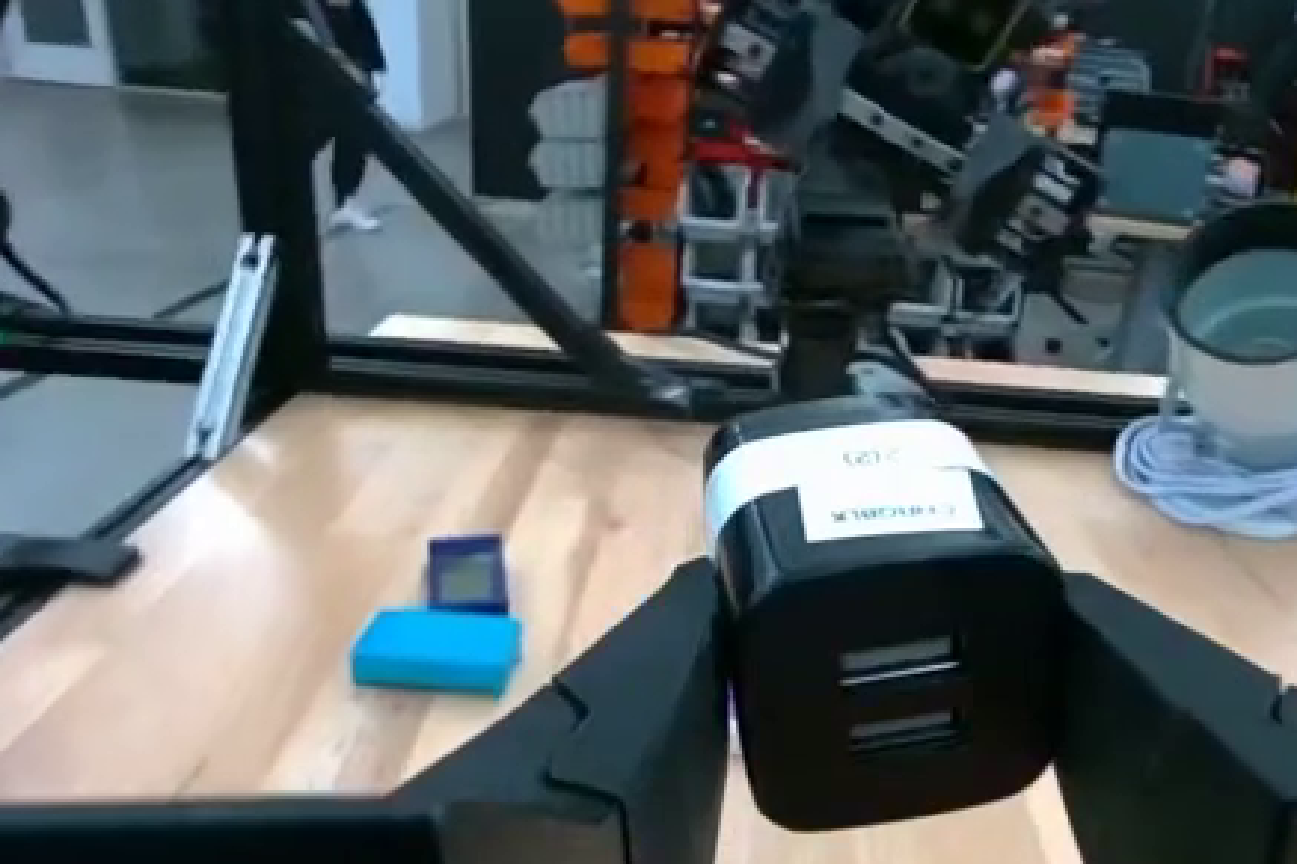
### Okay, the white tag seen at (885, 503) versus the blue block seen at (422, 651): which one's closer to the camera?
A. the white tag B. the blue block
A

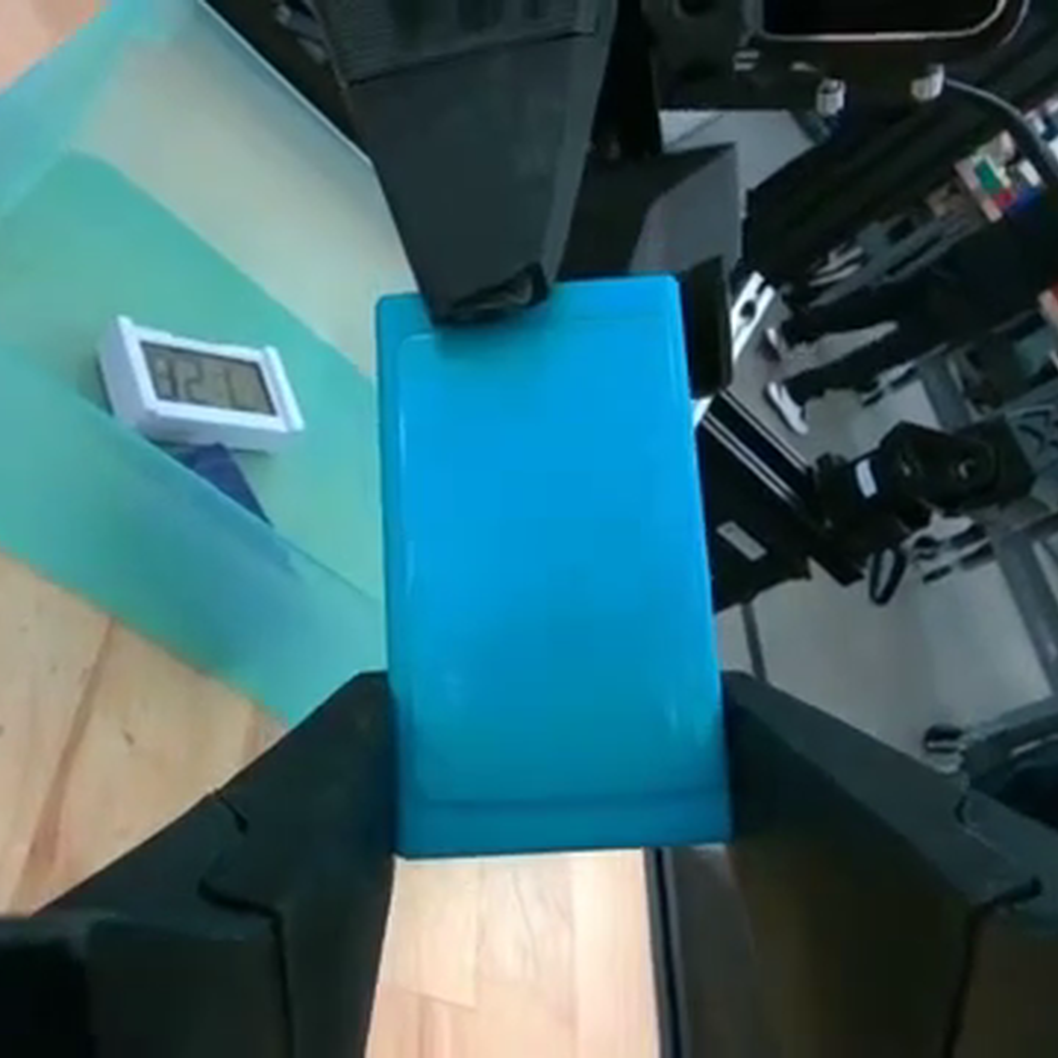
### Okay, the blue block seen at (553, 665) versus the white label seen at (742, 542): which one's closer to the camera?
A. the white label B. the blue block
B

